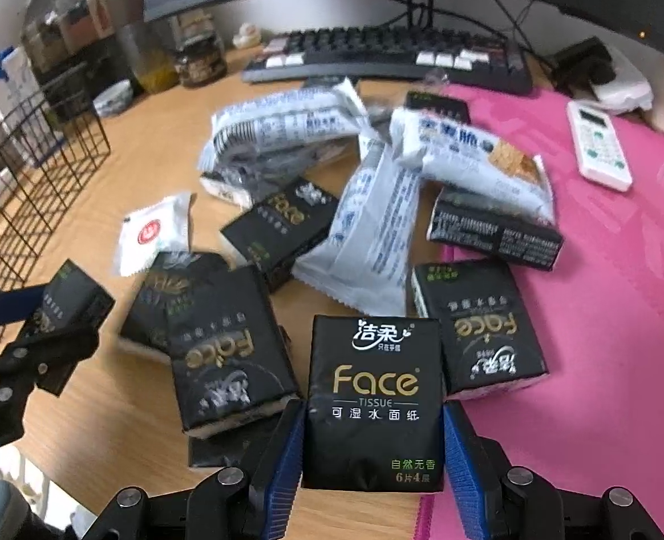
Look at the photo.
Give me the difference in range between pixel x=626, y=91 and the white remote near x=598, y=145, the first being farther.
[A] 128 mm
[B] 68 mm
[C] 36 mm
C
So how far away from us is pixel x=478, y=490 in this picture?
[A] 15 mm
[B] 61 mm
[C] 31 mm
B
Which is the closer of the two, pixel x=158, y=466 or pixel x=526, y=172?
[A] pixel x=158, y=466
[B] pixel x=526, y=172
A
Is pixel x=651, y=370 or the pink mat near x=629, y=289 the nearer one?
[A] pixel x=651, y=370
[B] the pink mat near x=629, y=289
A
